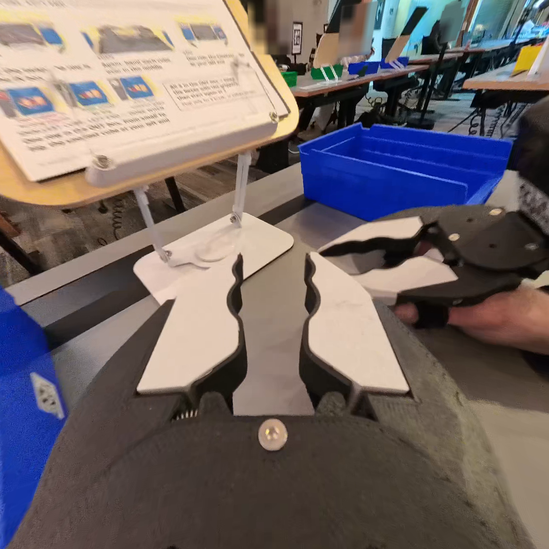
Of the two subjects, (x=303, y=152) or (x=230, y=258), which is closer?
(x=230, y=258)

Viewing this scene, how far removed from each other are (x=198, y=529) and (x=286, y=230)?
40.0cm

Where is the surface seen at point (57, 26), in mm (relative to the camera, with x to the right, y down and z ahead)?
(-192, -219, 204)

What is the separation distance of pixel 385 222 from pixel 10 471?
294mm

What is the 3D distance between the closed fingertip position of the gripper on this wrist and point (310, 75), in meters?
3.373

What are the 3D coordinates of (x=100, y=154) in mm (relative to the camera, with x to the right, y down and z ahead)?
(-140, -96, 185)

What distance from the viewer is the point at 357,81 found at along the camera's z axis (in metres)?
2.193

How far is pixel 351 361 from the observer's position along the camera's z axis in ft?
0.224

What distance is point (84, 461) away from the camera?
1.89 inches

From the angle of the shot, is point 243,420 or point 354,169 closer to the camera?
point 243,420

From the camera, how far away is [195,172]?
8.846 ft

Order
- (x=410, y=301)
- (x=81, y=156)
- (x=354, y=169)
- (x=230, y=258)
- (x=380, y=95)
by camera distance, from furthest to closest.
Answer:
1. (x=380, y=95)
2. (x=354, y=169)
3. (x=81, y=156)
4. (x=410, y=301)
5. (x=230, y=258)

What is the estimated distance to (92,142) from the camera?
198mm

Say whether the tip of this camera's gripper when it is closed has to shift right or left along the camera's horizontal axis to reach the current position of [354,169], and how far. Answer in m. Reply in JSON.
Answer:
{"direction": "right", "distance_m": 0.129}

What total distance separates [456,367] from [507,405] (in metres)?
0.042

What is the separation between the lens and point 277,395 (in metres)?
0.217

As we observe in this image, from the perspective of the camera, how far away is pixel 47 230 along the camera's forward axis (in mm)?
1939

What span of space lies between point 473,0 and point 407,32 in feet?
12.232

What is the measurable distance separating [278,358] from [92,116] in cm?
28.4

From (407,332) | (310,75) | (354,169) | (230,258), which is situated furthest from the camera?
(310,75)

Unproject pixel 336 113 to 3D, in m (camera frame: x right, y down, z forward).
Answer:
(0.913, -2.370, 3.382)

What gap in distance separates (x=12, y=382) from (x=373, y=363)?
238 millimetres

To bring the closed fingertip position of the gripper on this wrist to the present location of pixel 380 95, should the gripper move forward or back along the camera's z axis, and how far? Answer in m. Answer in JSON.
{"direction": "forward", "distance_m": 3.706}

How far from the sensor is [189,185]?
7.964 ft

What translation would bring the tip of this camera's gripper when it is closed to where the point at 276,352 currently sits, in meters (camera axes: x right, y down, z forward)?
(0.003, 0.095, 0.105)

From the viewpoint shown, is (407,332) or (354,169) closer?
(407,332)

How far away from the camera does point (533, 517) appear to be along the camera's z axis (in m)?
0.152
